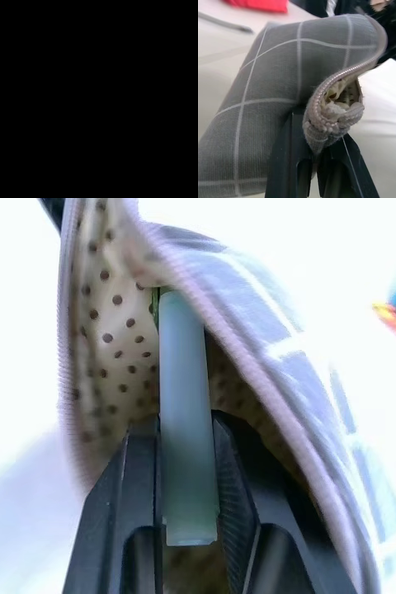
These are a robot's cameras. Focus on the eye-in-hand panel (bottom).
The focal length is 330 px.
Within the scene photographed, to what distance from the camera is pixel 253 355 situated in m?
0.066

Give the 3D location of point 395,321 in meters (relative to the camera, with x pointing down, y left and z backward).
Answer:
(-0.077, -0.202, -0.351)

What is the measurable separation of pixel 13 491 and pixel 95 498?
0.144 meters

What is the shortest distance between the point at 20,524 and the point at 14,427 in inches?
2.23

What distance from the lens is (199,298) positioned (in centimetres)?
6.9

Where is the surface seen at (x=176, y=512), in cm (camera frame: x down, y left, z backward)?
(2.8, 0.5, -7.7)

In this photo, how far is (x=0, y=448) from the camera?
0.594ft

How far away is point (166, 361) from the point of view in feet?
0.319

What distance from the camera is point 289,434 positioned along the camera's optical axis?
66mm

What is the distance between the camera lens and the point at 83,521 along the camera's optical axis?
0.194 ft

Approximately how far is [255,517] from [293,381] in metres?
0.027

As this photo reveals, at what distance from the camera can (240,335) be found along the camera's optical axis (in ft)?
0.218

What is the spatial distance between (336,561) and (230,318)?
0.048 m

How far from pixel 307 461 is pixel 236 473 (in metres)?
0.014

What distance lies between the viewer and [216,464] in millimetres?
85

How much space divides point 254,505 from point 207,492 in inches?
0.84

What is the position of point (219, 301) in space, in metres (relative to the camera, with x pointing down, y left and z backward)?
(-0.020, -0.004, -0.068)

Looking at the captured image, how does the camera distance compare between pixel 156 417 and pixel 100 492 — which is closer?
pixel 100 492

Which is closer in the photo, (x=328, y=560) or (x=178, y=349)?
(x=328, y=560)

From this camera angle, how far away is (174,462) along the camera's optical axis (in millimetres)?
81

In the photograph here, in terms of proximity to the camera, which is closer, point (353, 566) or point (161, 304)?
point (353, 566)
